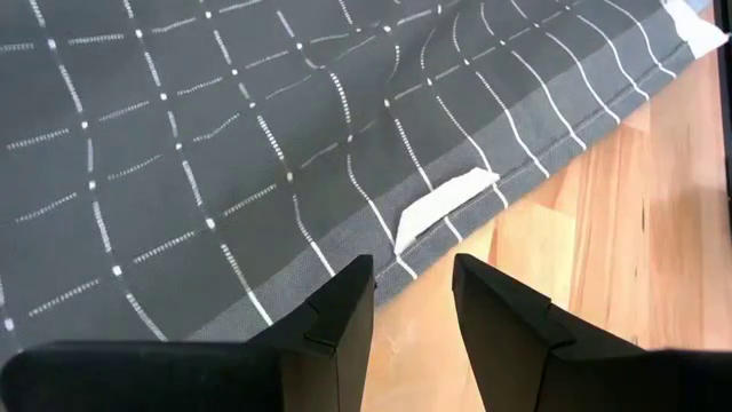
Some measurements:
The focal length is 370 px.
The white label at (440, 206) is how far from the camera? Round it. Depth: 19 cm.
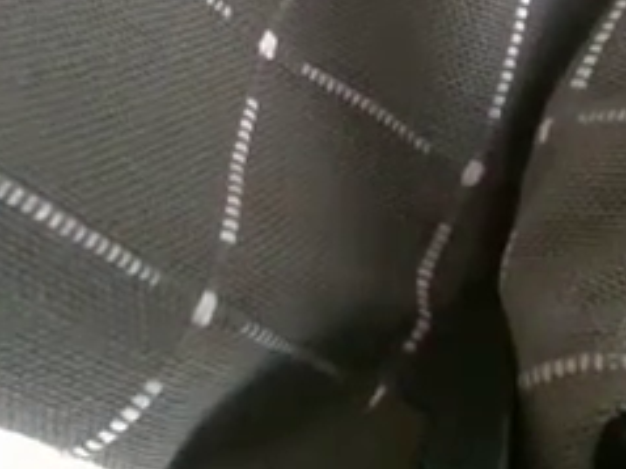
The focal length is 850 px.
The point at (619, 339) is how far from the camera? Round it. Depth: 8 cm.
